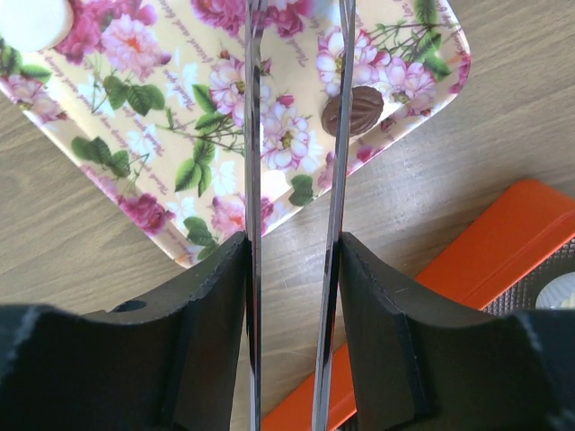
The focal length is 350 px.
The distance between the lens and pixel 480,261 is 20 centimetres.
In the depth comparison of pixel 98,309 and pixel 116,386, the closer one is pixel 116,386.
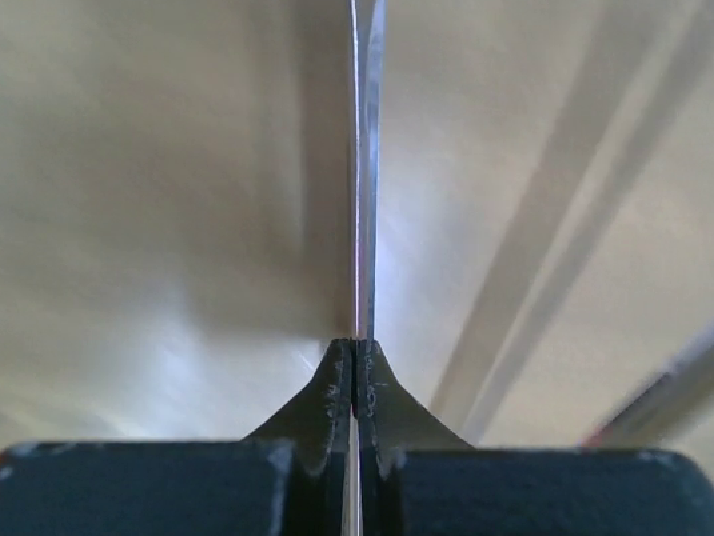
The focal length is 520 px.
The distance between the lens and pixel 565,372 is 19 centimetres.
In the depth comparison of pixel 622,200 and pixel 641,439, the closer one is pixel 622,200.
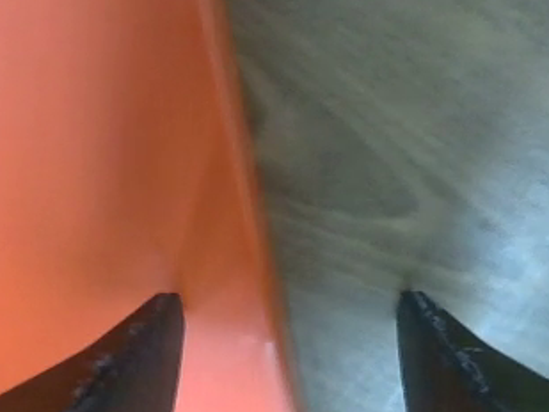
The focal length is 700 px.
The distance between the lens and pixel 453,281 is 15 centimetres.
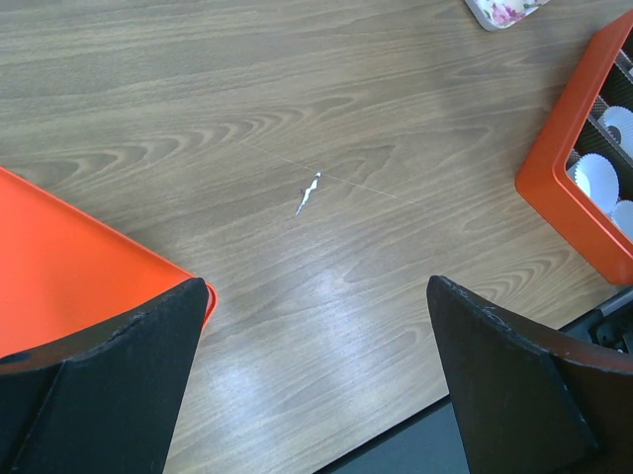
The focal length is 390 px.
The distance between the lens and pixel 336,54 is 39 centimetres.
